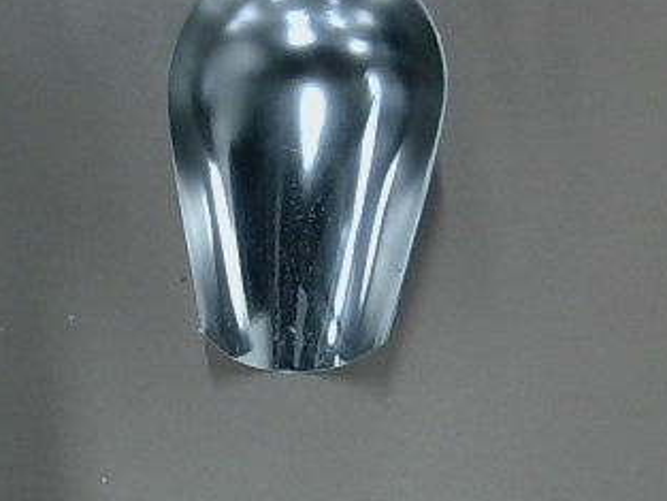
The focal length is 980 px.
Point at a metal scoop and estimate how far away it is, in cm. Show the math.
Location: (305, 148)
Edges: (169, 121), (442, 121)
Span in pixels = 442 - 169 = 273 px
Physical span: about 9.4 cm
Distance = focal length * physical span / span in pixels = 980 * 9.4 / 273 = 33.7 cm
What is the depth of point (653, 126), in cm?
37.0
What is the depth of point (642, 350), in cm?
37.0
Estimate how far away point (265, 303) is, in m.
0.357
